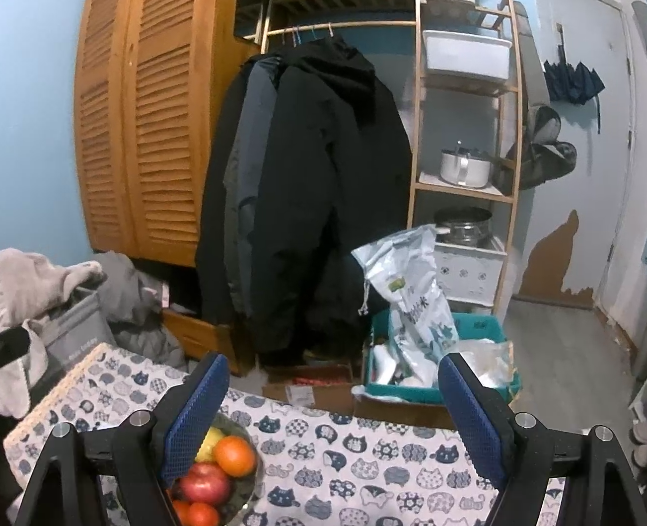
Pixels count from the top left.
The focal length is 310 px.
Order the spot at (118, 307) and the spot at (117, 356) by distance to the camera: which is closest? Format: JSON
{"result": "spot at (117, 356)"}

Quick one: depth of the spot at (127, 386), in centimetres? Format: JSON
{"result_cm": 51.5}

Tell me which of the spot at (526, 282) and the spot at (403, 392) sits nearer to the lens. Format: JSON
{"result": "spot at (403, 392)"}

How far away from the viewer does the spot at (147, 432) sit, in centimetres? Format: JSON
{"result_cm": 6.3}

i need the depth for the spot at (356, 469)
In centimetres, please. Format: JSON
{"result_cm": 39.0}

